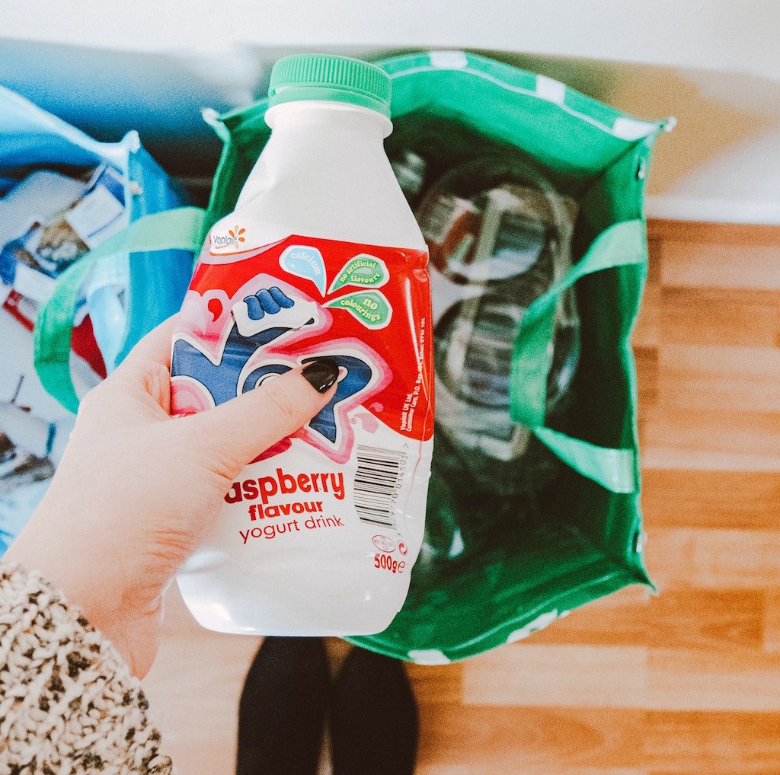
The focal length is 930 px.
[request] So how long's the white plastic bottle body seen at 322,572? No need to be exact.
[reply] 18 cm
[request] Actual length of the green bottle cap seen at 329,82, please. No need to be exact.
[reply] 4 cm
[request] How much jaw opening does the plastic bottle seen at 292,313 require? No need to be exact.
[reply] 9 cm
